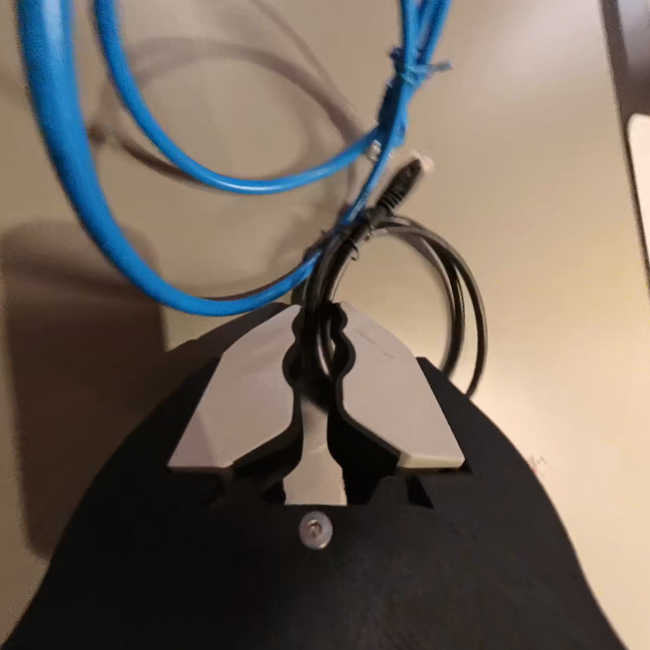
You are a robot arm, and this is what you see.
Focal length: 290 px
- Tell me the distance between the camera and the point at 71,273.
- approx. 11.0 centimetres
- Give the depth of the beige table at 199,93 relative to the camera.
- approx. 13.4 centimetres
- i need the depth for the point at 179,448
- approx. 6.7 centimetres
